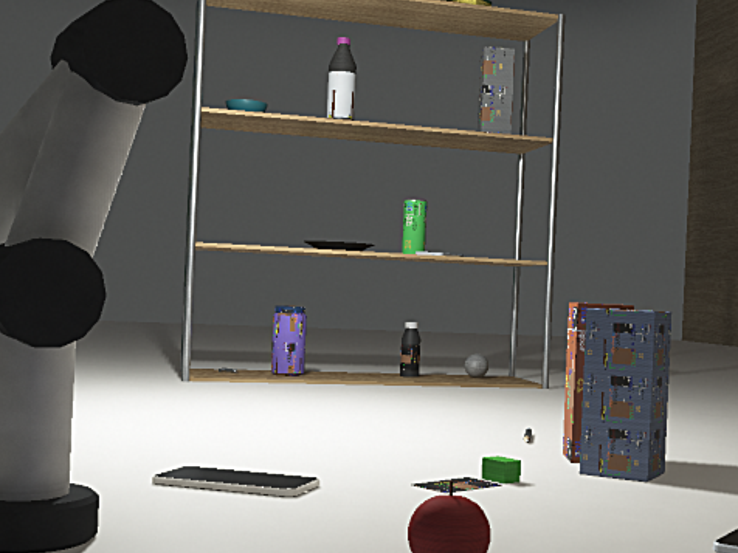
the phone at (x=236, y=480) camera depth (cm): 104
lens-to-card at (x=459, y=485) distance (cm): 109
depth separation the spot at pixel (x=546, y=480) to the spot at pixel (x=411, y=360) (cm): 126
the spot at pixel (x=20, y=302) z distance from camera (cm): 78
